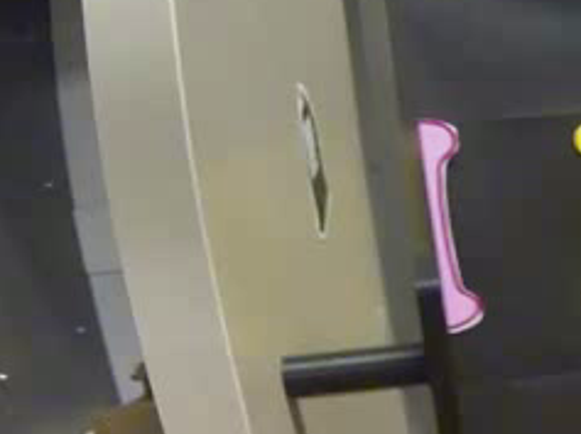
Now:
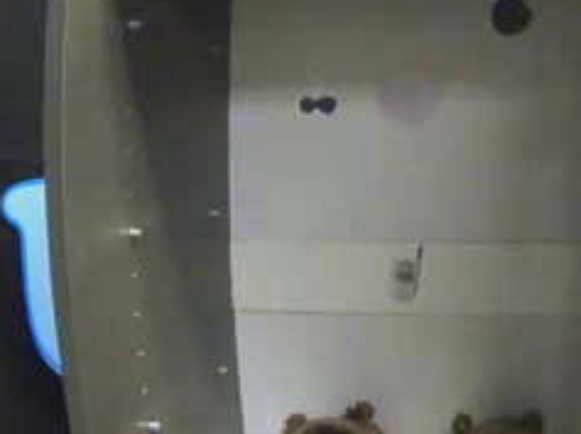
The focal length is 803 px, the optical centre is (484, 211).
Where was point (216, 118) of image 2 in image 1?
[45, 101]
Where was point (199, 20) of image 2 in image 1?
[9, 16]
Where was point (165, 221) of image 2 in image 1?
out of view
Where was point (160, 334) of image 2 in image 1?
[1, 298]
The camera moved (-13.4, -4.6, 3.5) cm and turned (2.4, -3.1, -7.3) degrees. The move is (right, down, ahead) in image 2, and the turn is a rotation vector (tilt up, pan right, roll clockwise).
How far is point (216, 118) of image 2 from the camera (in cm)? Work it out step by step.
In image 1: (45, 101)
Lens distortion: too large to triangulate
Depth ~ 68.4 cm
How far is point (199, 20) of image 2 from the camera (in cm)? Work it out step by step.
In image 1: (9, 16)
Lens distortion: too large to triangulate
Depth ~ 62.7 cm
